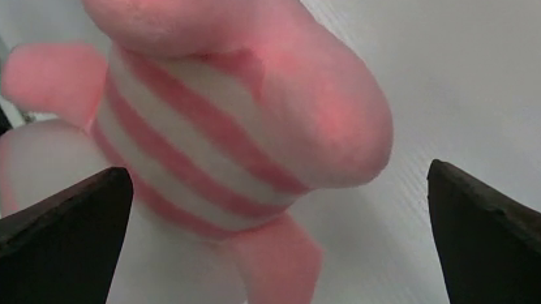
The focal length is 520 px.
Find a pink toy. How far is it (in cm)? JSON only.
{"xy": [233, 108], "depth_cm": 15.2}
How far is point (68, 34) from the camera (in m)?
0.387
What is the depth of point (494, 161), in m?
0.345
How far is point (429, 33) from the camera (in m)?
0.359
